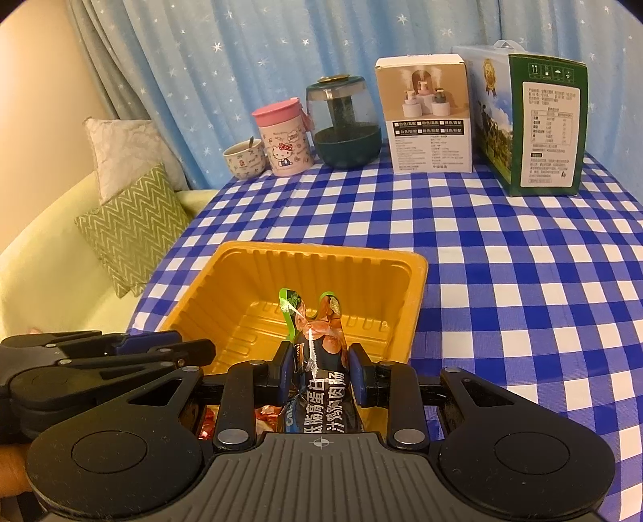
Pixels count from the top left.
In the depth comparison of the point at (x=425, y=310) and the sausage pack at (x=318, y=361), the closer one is the sausage pack at (x=318, y=361).
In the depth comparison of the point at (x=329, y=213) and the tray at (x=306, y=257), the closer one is the tray at (x=306, y=257).
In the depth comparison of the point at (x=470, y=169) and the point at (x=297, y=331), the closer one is the point at (x=297, y=331).
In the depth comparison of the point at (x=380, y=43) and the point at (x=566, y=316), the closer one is the point at (x=566, y=316).
